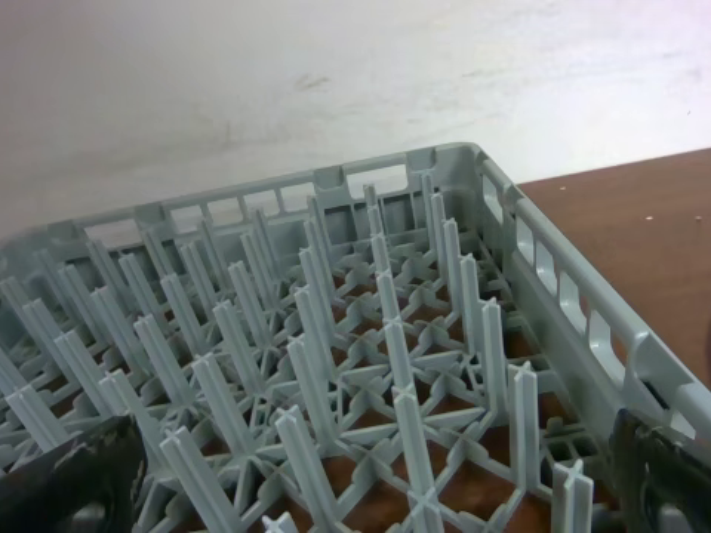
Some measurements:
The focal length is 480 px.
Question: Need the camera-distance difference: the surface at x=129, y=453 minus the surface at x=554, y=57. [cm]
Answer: about -44.5 cm

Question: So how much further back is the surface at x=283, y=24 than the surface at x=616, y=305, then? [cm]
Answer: about 30.1 cm

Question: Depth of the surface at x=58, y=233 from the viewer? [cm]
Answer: about 51.4 cm

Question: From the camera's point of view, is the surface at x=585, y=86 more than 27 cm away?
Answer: yes

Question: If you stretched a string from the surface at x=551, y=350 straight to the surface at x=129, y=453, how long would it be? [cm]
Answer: about 27.6 cm

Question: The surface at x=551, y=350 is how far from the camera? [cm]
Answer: about 30.8 cm

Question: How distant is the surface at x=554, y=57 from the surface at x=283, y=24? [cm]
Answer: about 30.7 cm

